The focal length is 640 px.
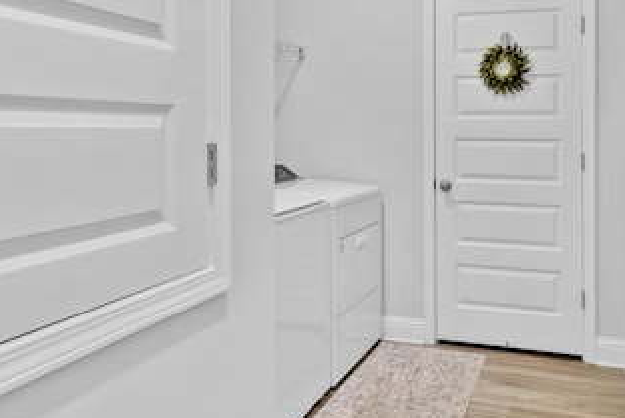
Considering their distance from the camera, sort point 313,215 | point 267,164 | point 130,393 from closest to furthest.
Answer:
point 130,393 → point 267,164 → point 313,215

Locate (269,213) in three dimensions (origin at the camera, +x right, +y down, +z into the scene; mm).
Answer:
(-101, 10, 1638)

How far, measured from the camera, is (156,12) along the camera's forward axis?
3.86 feet

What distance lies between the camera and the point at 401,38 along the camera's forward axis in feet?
11.9

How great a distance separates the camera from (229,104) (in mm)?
1421

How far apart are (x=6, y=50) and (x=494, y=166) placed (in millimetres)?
2930

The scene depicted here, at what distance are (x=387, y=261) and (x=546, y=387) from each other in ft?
3.79

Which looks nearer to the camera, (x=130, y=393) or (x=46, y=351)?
(x=46, y=351)

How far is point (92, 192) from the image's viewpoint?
1.05m

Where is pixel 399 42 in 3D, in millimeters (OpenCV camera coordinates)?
(509, -962, 3630)

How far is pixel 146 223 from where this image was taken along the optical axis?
1.19 metres

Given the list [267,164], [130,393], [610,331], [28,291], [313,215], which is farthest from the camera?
[610,331]

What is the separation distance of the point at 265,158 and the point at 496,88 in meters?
2.18

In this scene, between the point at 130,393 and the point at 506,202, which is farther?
the point at 506,202

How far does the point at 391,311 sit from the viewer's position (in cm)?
377

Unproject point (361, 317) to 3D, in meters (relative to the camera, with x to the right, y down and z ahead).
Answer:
(0.27, 0.57, 3.40)

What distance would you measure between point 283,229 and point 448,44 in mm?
1686

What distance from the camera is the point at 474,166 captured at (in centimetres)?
350

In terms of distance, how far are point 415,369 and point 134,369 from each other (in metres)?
2.33

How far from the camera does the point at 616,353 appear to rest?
324 centimetres

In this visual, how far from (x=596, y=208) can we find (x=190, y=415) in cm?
264

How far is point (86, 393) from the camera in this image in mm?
1078

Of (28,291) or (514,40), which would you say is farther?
(514,40)
